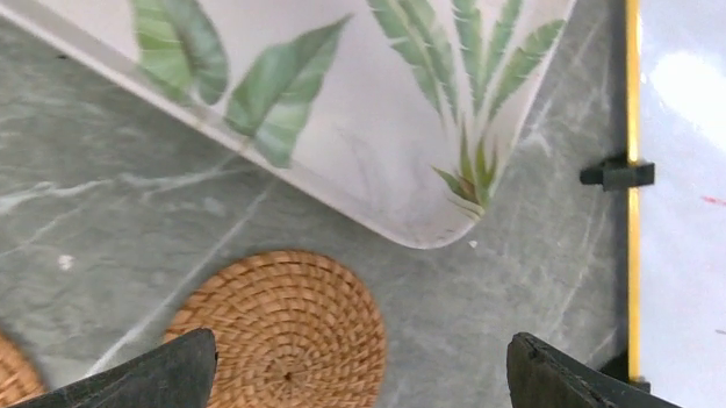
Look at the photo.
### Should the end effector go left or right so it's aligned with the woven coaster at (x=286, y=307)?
left

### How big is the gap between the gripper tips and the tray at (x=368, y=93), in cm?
12.1 cm

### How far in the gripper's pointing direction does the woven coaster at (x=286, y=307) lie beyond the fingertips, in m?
0.046 m

